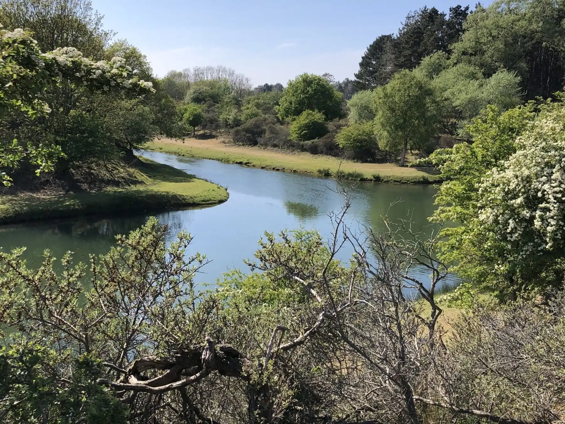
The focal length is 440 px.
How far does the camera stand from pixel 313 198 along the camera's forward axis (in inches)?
1264

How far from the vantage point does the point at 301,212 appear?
27.8 m

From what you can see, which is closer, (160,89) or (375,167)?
(160,89)

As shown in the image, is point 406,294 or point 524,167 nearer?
point 524,167

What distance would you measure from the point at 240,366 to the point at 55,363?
159 cm

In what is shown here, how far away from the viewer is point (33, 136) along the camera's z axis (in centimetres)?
1861

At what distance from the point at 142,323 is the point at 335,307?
2.01 m

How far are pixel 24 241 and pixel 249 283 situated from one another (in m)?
14.0

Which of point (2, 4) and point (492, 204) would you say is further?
point (2, 4)

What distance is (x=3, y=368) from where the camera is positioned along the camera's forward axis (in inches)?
111

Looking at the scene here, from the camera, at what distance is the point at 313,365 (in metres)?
4.68

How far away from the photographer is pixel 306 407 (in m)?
4.15

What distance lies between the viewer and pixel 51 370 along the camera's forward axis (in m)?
3.64

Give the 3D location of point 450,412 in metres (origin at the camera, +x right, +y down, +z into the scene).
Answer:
(1.83, 2.19, 4.82)

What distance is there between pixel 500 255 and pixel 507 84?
131ft

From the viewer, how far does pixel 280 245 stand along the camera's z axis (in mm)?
6750

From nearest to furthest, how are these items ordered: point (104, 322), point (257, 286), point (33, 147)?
point (104, 322) → point (33, 147) → point (257, 286)

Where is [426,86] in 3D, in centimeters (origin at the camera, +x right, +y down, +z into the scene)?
(1490, -1298, 4569)

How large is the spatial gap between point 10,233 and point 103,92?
18.6 metres

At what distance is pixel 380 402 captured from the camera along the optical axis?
4.42 m

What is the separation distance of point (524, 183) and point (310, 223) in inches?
617

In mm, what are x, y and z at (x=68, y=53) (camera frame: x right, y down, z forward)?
(-2508, -1850, 5168)

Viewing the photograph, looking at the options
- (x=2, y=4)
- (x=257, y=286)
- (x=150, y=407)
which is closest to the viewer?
(x=150, y=407)
